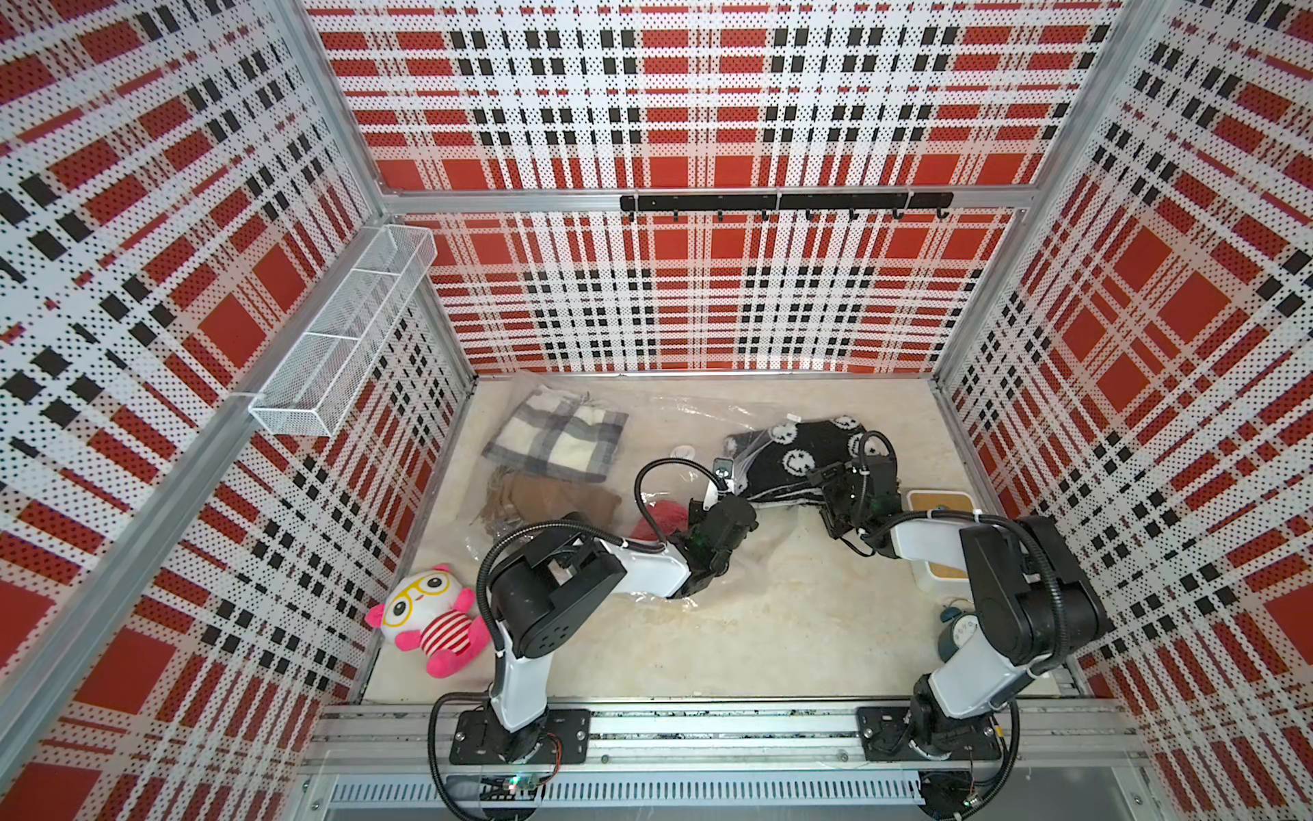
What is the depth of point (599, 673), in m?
0.814
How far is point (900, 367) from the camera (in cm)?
126.0
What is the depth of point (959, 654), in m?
0.597
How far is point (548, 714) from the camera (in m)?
0.660
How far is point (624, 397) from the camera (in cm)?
115.5
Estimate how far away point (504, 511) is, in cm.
93.3
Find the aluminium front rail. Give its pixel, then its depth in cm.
(1043, 736), 76.5 cm
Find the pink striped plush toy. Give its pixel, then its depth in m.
(427, 611), 0.790 m
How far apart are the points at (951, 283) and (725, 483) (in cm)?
70.4
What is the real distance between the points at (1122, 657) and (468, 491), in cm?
114.2
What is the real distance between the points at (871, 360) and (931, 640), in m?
0.667
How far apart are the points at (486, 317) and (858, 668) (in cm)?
103.3
